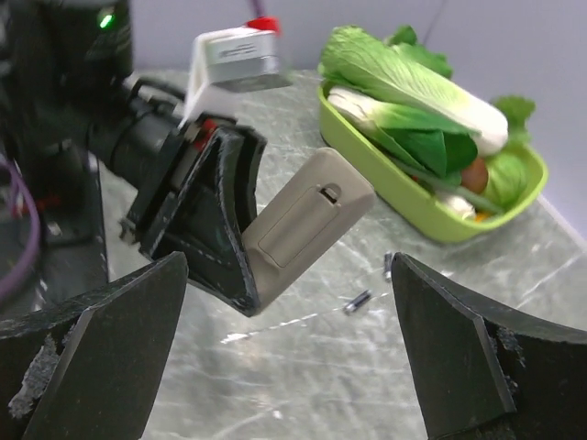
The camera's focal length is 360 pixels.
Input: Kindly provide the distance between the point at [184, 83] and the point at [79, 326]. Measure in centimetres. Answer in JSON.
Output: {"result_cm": 63.8}
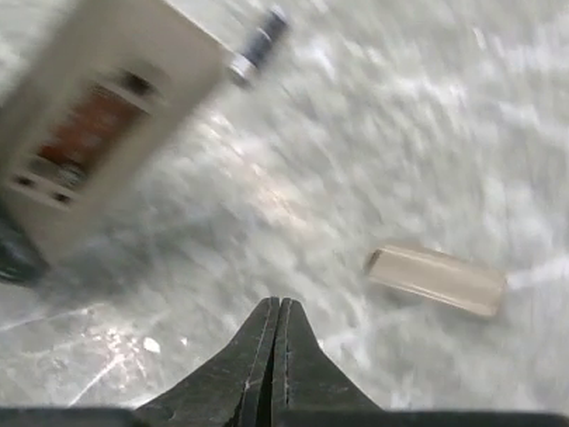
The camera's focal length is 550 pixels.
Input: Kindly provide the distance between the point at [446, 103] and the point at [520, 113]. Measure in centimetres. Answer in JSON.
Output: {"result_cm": 3.8}
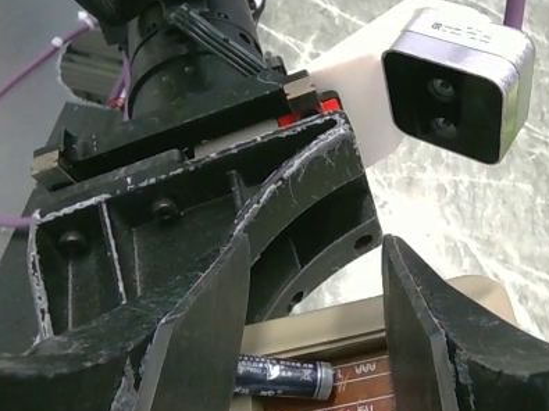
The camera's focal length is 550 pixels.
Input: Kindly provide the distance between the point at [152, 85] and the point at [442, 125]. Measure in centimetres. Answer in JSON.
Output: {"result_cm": 10.4}
